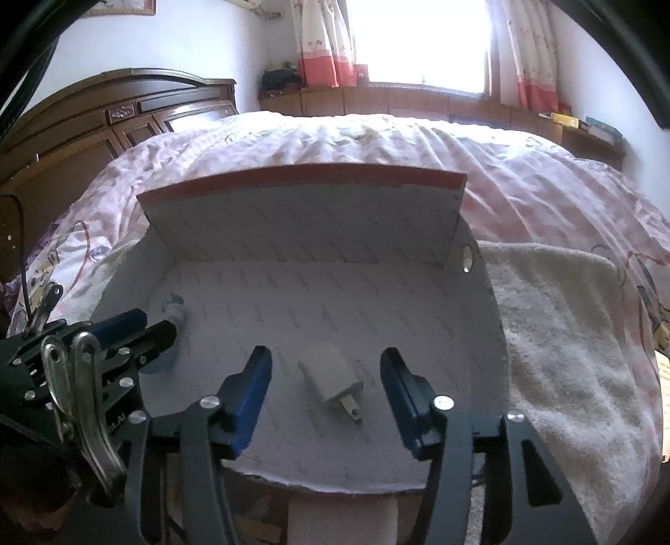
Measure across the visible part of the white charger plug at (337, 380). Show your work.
True size ≈ 2.2 cm
Opposite edges: (318, 395), (352, 370)
Size in the image = √((352 − 318)² + (395 − 370)²) = 42 px
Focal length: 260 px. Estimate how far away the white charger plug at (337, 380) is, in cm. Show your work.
Distance from the camera = focal length × true size ÷ size in the image = 260 × 2.2 ÷ 42 = 13.6 cm
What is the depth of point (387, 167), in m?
0.14
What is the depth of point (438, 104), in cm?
159.9
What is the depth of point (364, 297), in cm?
19.0
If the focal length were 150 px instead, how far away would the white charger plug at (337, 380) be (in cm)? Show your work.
Distance from the camera = focal length × true size ÷ size in the image = 150 × 2.2 ÷ 42 = 7.9 cm
